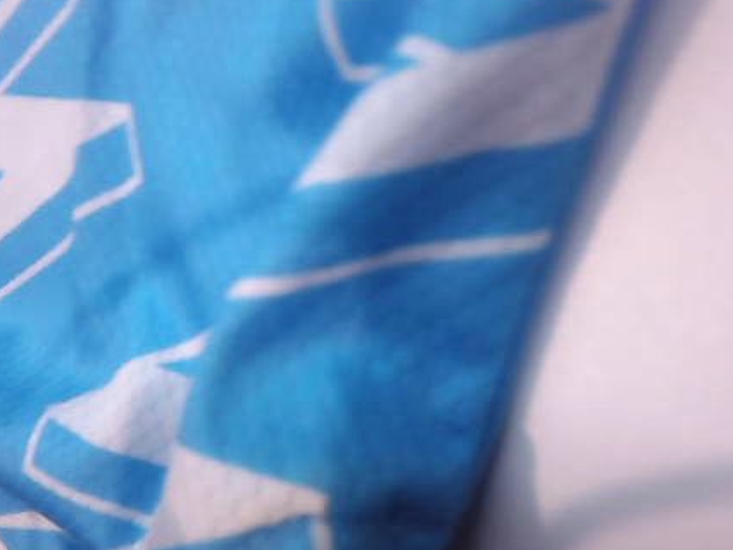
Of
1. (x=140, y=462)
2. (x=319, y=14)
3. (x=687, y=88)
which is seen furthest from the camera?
(x=140, y=462)

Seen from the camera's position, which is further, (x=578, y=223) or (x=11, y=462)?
(x=11, y=462)

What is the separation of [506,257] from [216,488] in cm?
4.2

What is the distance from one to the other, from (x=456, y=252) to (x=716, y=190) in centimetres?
2.5

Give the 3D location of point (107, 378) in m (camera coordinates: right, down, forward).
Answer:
(-0.044, 0.018, 0.130)

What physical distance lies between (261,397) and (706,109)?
5.4 cm

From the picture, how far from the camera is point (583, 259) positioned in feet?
0.282

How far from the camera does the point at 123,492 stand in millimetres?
121

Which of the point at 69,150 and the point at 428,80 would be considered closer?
the point at 428,80

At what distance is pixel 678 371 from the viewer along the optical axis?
0.082 metres

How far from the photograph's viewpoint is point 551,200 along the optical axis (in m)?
0.085

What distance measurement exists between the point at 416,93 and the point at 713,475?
4.9 centimetres

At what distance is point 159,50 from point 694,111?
0.078 meters

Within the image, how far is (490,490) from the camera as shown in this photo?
9.6 centimetres

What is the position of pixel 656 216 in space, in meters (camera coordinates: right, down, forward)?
(0.029, -0.006, 0.081)

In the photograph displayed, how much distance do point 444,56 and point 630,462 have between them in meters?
0.047

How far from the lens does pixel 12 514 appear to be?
0.160 metres

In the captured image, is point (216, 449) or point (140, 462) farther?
point (140, 462)

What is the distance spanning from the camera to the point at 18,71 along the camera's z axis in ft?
0.485

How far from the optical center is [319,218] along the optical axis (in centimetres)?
8.8

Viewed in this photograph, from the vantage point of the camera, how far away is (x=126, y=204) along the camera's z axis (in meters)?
0.129

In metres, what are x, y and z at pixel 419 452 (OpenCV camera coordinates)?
(0.006, 0.020, 0.088)

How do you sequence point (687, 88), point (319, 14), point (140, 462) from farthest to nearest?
point (140, 462)
point (319, 14)
point (687, 88)
